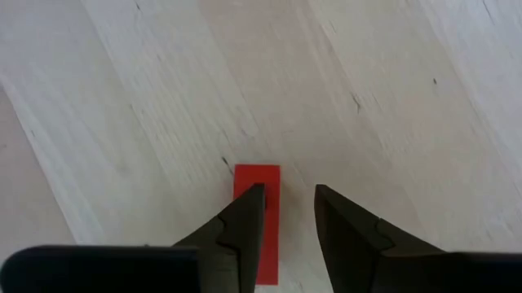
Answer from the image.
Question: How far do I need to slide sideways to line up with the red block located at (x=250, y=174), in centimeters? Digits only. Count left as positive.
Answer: 1.6

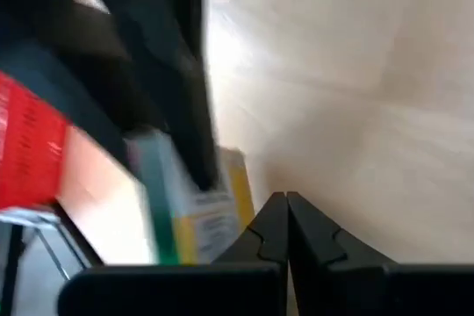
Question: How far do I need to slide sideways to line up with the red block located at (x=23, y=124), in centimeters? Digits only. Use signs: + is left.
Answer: 24.6

